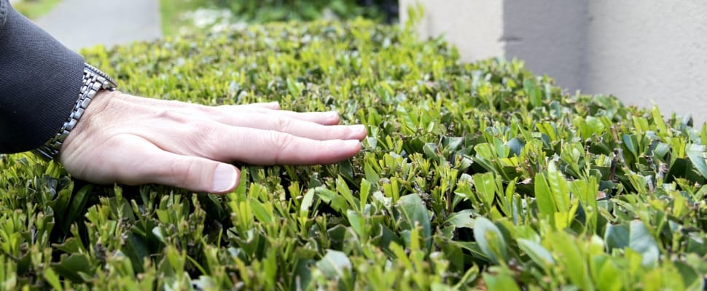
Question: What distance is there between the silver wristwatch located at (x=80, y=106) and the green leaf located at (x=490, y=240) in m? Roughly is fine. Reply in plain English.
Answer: roughly 0.29m

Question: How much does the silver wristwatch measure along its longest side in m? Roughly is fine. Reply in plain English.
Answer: It comes to about 0.07m.

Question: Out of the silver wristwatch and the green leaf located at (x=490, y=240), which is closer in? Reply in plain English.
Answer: That's the green leaf.

